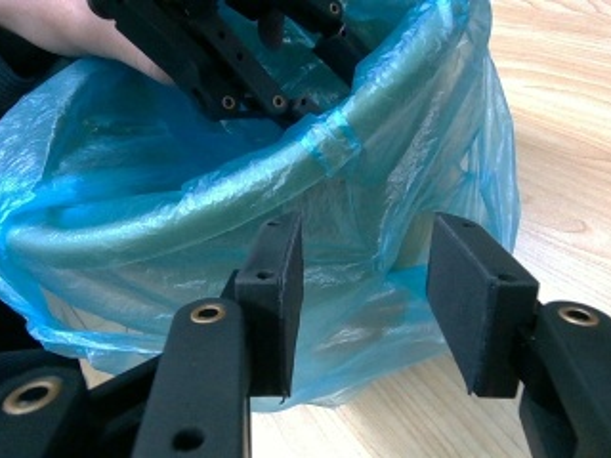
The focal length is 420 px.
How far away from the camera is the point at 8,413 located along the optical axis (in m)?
0.05

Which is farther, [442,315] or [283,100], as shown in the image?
[283,100]

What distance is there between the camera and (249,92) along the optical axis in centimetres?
16.6

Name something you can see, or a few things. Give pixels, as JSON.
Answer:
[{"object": "bin", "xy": [237, 229]}]

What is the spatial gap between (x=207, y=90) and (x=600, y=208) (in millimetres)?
262

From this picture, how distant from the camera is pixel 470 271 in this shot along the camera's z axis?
0.260 feet

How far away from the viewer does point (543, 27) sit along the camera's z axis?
40.3 cm

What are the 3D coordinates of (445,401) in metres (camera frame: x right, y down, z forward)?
(0.081, 0.100, 0.236)

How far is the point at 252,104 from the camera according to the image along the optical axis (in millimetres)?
172

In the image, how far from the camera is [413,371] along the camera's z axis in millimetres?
253

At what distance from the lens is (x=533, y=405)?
67mm

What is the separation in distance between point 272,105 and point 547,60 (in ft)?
1.08

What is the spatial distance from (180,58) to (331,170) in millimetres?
77

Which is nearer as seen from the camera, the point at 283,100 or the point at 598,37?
the point at 283,100

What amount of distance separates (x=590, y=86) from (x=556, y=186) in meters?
0.11

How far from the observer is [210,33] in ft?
0.51

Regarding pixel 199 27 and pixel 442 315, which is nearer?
pixel 442 315

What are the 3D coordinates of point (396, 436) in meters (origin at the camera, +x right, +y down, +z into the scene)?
(0.052, 0.119, 0.236)
